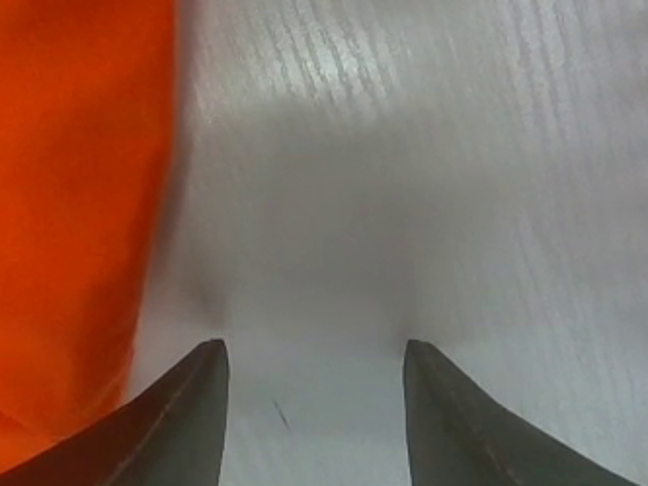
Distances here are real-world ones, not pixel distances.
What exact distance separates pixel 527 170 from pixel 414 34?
3.3cm

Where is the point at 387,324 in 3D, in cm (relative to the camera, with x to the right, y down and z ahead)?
(1.3, 1.7, 15.4)

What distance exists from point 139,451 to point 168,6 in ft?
0.264

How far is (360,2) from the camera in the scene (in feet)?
0.456

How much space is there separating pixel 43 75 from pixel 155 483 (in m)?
0.087

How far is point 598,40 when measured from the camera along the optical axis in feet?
0.443

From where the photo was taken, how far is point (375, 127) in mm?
144

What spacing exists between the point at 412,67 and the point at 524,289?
0.048 meters

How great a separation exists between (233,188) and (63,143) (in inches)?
1.32

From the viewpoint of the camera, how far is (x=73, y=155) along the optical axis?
14.6 centimetres

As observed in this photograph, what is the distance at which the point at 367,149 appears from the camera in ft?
0.477

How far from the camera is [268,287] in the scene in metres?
0.155

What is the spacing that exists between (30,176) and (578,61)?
0.345 feet

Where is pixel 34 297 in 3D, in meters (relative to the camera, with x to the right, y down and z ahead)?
(-0.059, 0.011, 0.153)

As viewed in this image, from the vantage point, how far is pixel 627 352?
14.8 centimetres

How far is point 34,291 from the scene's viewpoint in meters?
0.153

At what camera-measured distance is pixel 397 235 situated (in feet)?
0.488

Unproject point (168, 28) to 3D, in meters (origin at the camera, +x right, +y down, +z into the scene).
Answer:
(-0.028, -0.038, 0.136)
